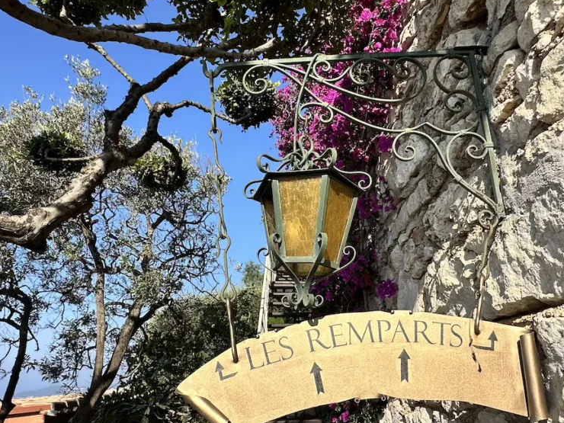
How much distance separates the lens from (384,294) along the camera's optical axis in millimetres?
3195

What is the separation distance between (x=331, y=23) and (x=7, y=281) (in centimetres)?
662

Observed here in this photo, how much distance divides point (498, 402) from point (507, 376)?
0.08 metres

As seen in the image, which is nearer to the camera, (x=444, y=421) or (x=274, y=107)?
(x=444, y=421)

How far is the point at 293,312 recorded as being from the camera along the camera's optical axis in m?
5.31

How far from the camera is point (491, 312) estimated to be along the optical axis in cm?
162

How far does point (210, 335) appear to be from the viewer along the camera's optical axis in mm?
9027

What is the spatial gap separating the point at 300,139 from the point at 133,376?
821 cm

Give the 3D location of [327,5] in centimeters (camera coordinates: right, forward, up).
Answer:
(43, 403, 192)

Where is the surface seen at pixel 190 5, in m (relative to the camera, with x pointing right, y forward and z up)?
(-0.88, 4.24, 1.99)

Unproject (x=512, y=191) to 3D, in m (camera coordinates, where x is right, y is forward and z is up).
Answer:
(0.88, 1.56, 0.07)

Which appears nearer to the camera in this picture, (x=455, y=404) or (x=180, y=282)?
(x=455, y=404)

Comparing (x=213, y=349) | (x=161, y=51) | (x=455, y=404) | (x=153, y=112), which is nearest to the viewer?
(x=455, y=404)

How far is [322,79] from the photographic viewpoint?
5.90ft

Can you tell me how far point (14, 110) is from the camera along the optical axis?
850 cm

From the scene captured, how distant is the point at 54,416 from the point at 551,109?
42.0 ft

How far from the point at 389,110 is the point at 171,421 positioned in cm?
855

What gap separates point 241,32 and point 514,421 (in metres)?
3.96

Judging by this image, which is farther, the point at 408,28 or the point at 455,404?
the point at 408,28

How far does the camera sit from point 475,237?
72.7 inches

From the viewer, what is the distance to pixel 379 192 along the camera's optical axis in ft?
11.8

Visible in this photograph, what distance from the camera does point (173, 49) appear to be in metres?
3.96

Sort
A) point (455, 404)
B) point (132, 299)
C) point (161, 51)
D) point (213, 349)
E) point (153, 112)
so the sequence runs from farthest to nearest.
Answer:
point (213, 349), point (132, 299), point (153, 112), point (161, 51), point (455, 404)
